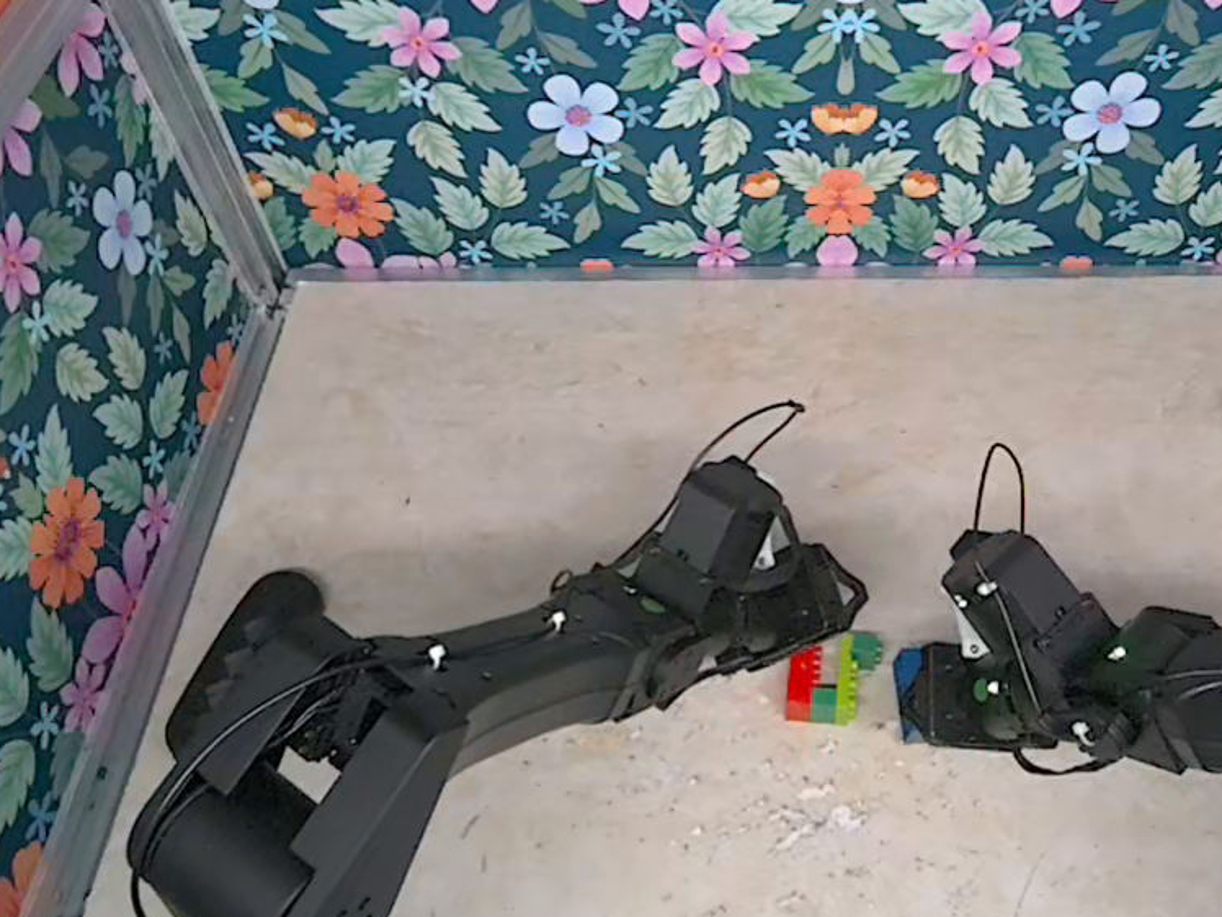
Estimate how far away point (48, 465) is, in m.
0.93
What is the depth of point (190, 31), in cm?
104.2
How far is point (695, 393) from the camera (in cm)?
114.0
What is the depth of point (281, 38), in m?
1.05
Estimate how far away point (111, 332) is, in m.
1.01
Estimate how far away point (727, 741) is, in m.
0.92
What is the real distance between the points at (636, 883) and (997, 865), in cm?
25.9
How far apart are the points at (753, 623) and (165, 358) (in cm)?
65.0
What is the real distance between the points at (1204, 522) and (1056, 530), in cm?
12.9
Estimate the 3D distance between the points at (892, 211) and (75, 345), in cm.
73.8
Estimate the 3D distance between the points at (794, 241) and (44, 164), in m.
0.66
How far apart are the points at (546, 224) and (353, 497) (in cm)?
33.4
